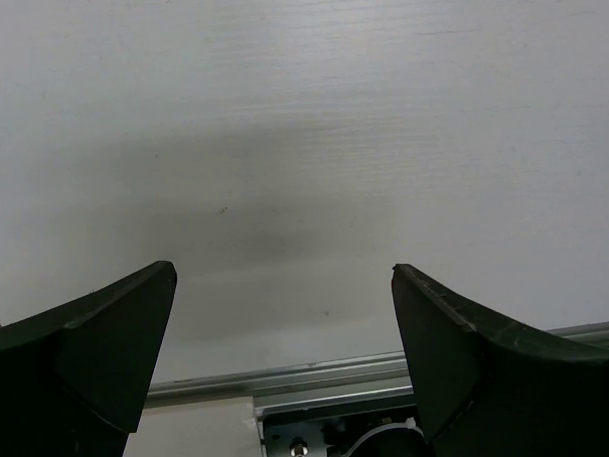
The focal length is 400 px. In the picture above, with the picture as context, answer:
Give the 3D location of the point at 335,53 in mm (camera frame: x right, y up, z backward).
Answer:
(16, 88, -200)

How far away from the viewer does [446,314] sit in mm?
96

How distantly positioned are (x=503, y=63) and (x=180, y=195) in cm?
19.2

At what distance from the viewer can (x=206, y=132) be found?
0.210 m

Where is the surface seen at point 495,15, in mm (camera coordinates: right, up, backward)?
(97, 108, -201)

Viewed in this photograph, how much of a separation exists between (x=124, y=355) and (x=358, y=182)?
16.3cm

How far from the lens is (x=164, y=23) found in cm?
18.4

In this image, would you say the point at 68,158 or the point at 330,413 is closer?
the point at 68,158

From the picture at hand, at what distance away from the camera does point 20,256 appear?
0.229 m

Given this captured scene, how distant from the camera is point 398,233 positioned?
0.834ft

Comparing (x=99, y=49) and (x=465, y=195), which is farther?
(x=465, y=195)

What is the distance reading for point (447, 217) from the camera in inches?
10.00

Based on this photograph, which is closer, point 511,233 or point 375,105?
point 375,105

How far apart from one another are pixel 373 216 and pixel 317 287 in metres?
0.061

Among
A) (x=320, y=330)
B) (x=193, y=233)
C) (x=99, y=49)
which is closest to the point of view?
(x=99, y=49)

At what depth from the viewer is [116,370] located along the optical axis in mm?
104

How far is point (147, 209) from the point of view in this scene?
0.742 feet

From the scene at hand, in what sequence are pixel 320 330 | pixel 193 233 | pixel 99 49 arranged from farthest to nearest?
pixel 320 330 > pixel 193 233 > pixel 99 49

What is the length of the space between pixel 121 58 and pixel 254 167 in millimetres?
85

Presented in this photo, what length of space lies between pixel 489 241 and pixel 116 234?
238 mm

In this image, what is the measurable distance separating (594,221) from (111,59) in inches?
12.28

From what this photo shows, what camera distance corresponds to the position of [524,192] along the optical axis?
252 millimetres

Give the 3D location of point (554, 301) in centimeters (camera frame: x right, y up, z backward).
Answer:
(18.9, -5.5, -30.1)
